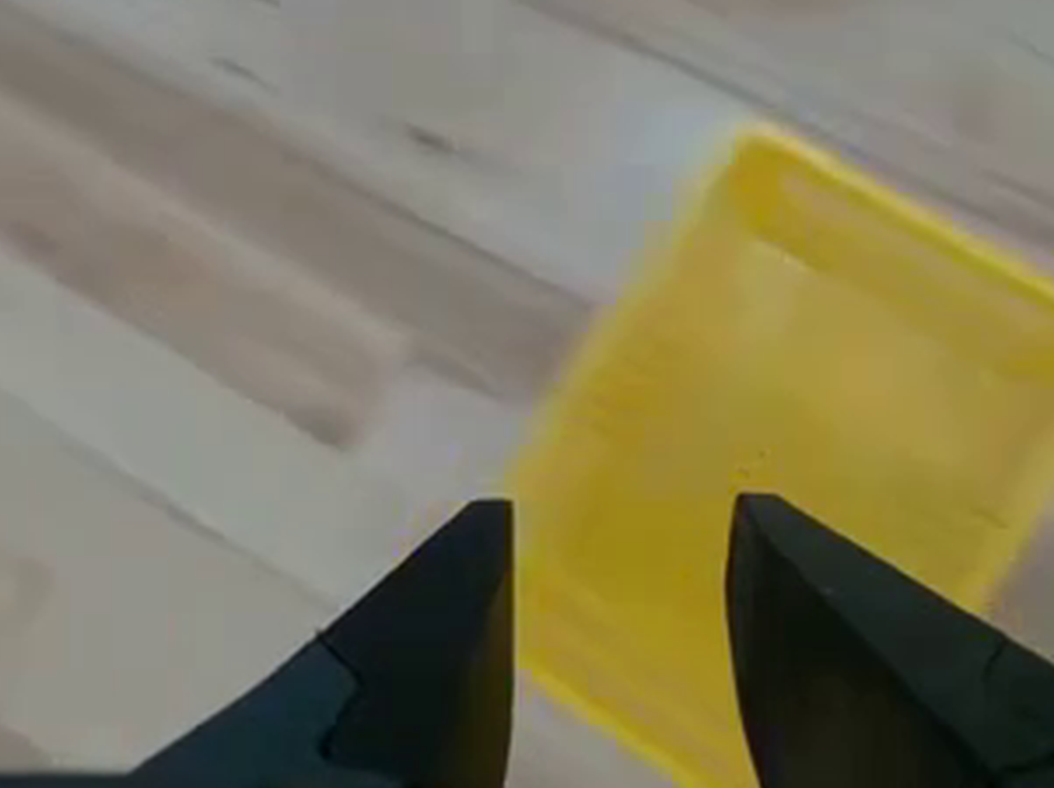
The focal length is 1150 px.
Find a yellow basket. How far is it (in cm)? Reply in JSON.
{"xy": [835, 362], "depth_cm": 33.8}
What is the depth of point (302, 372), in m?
0.38
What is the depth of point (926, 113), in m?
0.34
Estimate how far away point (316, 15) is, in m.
0.39
